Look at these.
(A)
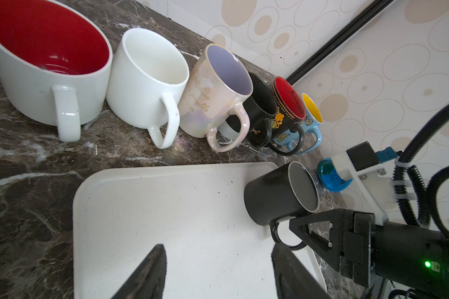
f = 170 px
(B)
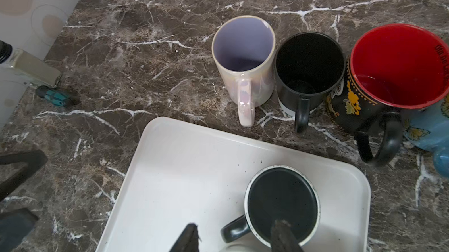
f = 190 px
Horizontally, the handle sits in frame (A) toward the left.
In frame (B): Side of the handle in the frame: right.
